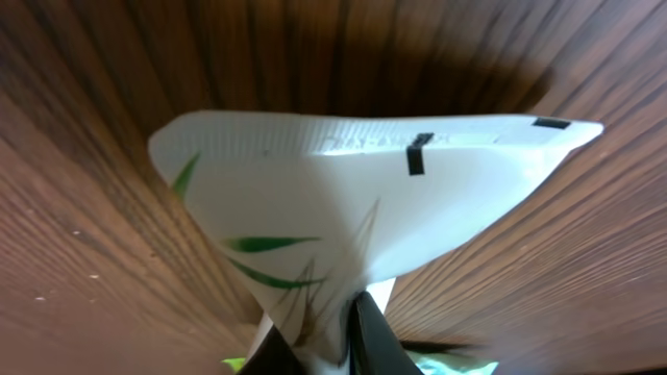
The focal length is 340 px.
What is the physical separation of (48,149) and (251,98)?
0.059 meters

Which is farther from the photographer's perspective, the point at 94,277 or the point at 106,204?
the point at 94,277

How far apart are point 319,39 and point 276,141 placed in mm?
24

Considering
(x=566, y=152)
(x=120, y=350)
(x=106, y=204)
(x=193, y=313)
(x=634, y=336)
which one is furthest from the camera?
(x=120, y=350)

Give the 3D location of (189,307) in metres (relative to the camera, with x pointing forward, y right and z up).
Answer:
(0.191, -0.080, -0.069)

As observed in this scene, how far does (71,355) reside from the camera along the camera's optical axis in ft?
1.019

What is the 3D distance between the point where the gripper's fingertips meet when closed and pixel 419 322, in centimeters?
13.7

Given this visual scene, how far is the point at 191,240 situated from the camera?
125 millimetres

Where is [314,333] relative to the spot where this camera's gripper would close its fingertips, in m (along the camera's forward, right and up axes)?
(-0.019, -0.003, 0.002)

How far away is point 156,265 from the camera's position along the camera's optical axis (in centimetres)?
14.3

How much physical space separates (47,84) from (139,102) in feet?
0.059

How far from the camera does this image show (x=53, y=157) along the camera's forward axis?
3.51 inches

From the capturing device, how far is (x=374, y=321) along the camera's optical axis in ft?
0.241

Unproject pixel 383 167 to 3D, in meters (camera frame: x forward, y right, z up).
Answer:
(0.081, 0.013, 0.005)

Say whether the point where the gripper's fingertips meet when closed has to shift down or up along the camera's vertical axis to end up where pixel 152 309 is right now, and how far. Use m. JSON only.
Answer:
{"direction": "down", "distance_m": 0.037}

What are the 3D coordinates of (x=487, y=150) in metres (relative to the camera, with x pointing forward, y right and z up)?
(0.080, 0.037, 0.008)

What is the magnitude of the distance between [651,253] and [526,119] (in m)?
0.108

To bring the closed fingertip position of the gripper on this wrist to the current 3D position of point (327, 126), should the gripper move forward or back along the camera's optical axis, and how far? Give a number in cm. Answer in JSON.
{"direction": "back", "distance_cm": 2.1}

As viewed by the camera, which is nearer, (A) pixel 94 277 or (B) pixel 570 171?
(B) pixel 570 171

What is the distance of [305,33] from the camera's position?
61mm

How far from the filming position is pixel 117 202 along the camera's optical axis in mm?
106

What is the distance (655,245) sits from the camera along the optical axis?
0.124 meters

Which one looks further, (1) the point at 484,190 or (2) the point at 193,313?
(2) the point at 193,313

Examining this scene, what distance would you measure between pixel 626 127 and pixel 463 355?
0.869 feet

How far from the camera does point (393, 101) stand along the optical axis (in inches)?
2.87

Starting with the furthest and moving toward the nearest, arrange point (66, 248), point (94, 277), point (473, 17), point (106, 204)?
point (94, 277) → point (66, 248) → point (106, 204) → point (473, 17)

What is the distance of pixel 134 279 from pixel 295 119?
133 mm
